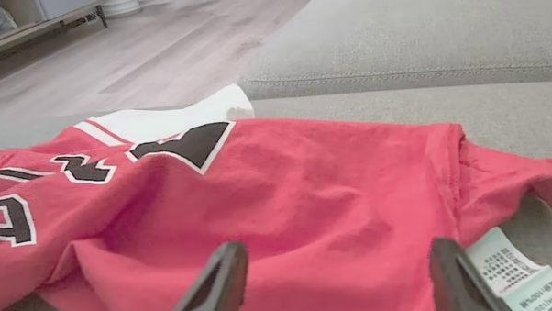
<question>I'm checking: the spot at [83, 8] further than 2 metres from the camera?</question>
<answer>Yes</answer>
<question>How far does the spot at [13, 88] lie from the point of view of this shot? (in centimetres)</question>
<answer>About 221.7 centimetres from the camera.</answer>
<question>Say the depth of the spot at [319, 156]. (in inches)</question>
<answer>Somewhere near 9.2 inches.</answer>
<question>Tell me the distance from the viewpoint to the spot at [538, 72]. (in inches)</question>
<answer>I'd say 20.1 inches.</answer>
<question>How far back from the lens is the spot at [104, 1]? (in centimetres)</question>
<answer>Looks like 309.5 centimetres.</answer>
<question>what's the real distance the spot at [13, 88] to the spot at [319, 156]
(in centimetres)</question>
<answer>approx 233.2 centimetres</answer>
